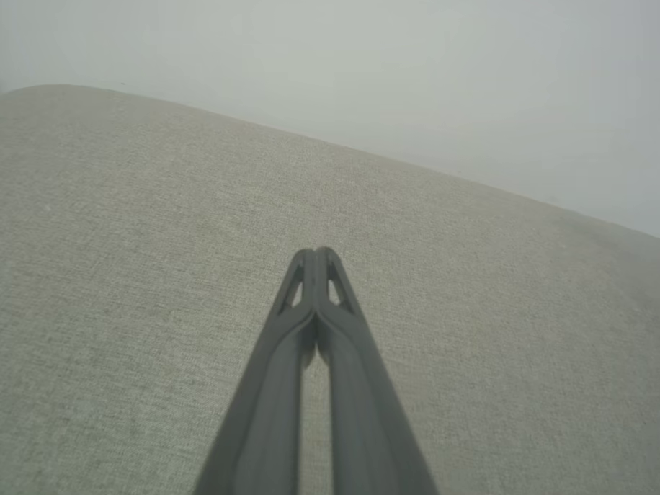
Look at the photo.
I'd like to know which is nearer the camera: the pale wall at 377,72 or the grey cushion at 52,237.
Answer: The grey cushion is in front.
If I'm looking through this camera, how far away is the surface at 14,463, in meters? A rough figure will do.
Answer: The depth is 0.15 meters.
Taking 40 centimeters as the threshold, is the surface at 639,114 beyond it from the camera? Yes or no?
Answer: yes
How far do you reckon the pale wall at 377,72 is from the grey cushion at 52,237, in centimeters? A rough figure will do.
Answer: Best guess: 52 centimeters.
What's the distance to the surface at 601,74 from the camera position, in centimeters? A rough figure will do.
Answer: It's roughly 55 centimeters from the lens.
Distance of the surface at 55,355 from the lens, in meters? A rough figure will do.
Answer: The depth is 0.18 meters.
